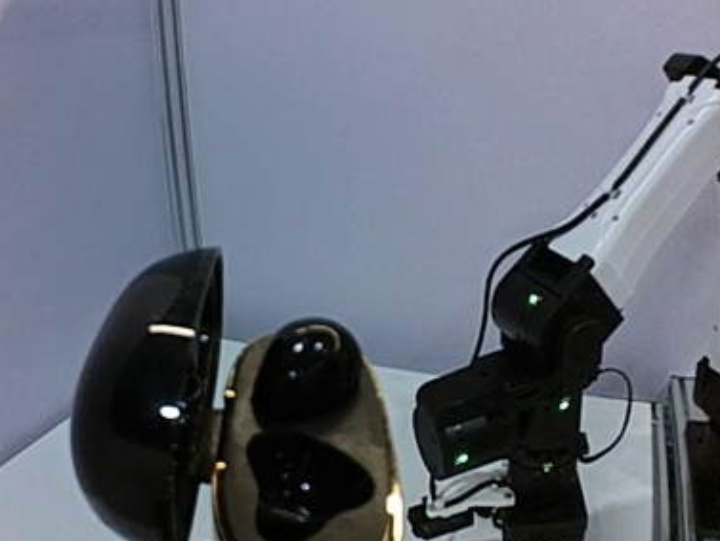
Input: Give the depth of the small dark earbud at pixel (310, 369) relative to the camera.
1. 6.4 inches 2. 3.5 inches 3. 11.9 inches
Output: 2
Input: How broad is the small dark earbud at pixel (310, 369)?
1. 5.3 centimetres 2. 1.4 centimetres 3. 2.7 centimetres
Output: 2
